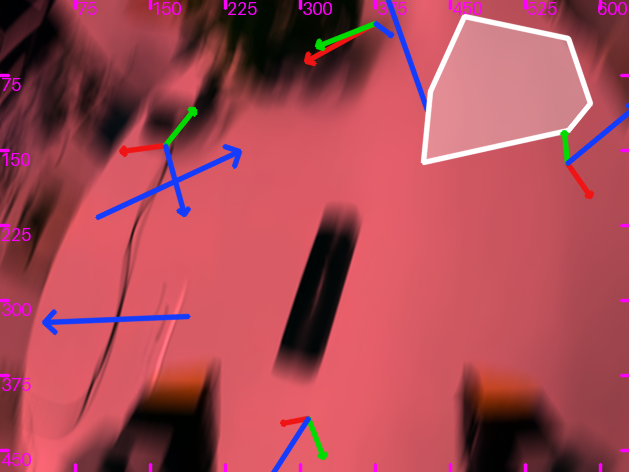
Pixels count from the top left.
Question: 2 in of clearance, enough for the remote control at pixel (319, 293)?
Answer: Yep.

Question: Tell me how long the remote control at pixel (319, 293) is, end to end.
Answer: About 5.8 in.

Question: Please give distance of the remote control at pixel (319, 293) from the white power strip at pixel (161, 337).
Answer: About 8.7 in.

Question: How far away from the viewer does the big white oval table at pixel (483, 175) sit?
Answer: About 11.6 in.

